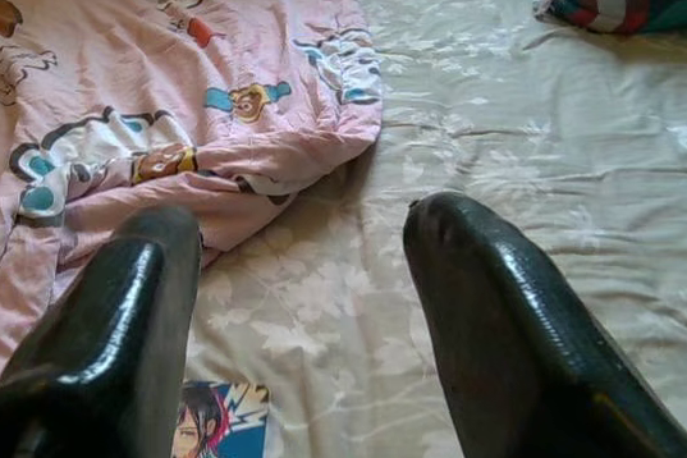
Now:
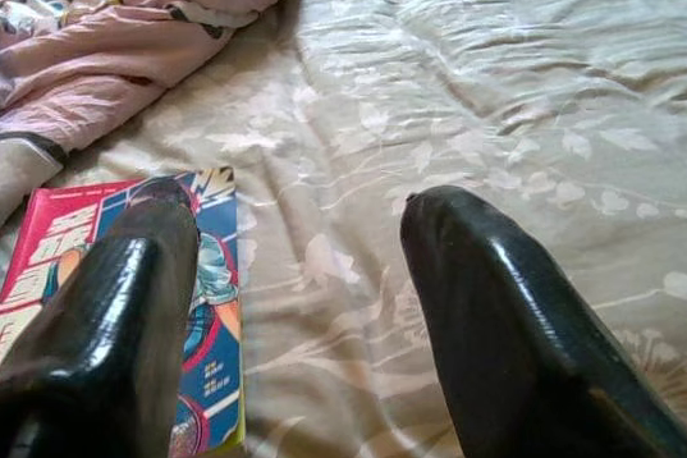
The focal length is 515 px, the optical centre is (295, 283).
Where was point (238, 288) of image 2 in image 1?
out of view
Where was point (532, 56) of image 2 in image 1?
[600, 274]
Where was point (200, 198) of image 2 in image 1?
[231, 415]
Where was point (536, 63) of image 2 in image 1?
[603, 284]
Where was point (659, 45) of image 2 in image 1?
out of view
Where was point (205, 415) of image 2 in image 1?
out of view
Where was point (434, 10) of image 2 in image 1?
[506, 192]
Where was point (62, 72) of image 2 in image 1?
hidden
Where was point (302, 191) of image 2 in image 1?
[335, 418]
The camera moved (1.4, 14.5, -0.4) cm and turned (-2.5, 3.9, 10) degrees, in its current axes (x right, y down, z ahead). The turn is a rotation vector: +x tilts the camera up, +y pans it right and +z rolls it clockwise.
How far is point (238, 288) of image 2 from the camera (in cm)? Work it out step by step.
Same point in image 1: out of view, so can't triangulate
Estimated depth: about 31.3 cm
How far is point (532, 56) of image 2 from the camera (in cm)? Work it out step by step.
Same point in image 1: (600, 274)
Lens distortion: small
Corrected for the turn = (600, 274) rotated by (2.5, -3.9, -10) degrees = (548, 204)
Shift in y = 204 - 56 = 148 px
Pixels from centre = 204 - 283 = -79 px
Depth = (focal length * move down - pixels from centre * move ahead) / shift = (515 * 14.5 - (-79) * (-0.4)) / 148 = (7467.5 - 31.6) / 148 = 7435.9 / 148 = 50.2 cm
